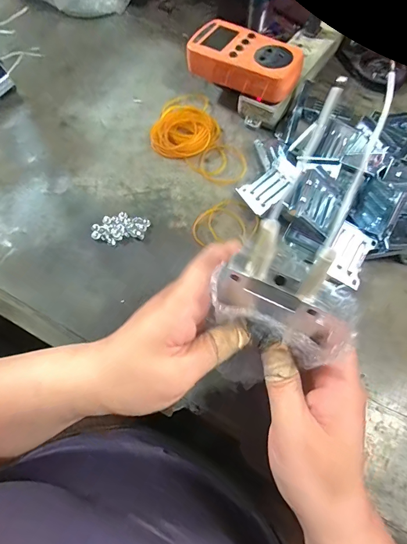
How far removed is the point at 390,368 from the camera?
30.0 cm

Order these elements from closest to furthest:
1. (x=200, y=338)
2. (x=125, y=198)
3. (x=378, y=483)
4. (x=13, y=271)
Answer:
(x=200, y=338) < (x=378, y=483) < (x=13, y=271) < (x=125, y=198)

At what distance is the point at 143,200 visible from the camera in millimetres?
364

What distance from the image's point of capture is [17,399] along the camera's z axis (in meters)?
0.213

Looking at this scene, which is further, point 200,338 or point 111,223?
point 111,223

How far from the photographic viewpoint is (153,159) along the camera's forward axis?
1.260 ft

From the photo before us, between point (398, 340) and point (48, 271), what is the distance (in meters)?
0.340

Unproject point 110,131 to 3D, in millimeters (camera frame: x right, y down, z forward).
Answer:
(-111, -168, 400)

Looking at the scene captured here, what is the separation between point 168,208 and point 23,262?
15.6 cm

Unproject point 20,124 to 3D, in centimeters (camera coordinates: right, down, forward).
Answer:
(-23.2, -18.7, 42.2)

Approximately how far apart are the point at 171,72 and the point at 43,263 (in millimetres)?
300

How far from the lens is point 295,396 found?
19.9 centimetres

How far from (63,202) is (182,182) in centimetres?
13.1

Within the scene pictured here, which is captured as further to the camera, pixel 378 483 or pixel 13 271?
pixel 13 271

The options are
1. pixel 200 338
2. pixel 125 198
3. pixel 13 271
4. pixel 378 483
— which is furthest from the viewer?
pixel 125 198

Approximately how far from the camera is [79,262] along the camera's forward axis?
332 millimetres

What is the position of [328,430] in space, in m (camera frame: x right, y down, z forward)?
(0.070, 0.089, 0.186)

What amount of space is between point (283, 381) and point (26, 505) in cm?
17.0

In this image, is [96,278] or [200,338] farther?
[96,278]

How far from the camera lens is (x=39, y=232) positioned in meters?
0.344

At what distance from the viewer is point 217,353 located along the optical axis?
202 mm

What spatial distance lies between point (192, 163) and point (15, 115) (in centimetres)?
23.5

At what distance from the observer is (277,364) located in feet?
0.674
